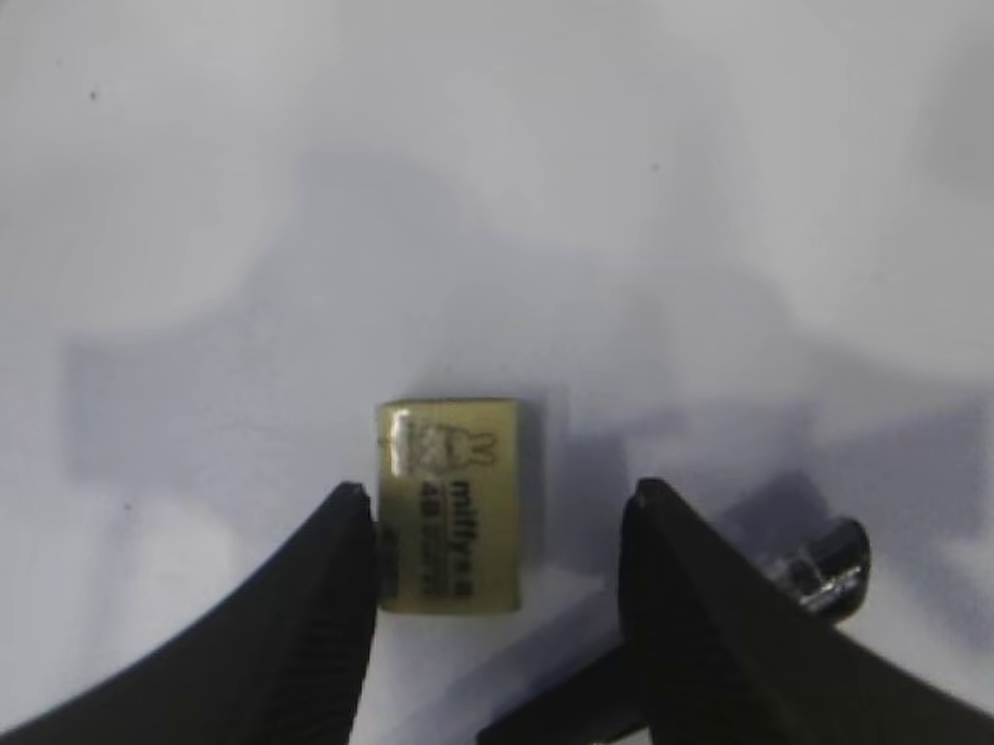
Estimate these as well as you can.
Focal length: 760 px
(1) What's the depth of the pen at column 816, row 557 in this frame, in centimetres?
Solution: 11.4 cm
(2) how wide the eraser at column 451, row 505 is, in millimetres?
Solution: 21 mm
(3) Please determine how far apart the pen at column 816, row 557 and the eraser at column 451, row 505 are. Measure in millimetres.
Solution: 55 mm
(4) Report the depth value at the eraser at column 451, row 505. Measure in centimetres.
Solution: 11.4 cm
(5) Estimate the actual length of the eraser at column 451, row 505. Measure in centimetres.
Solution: 3.2 cm
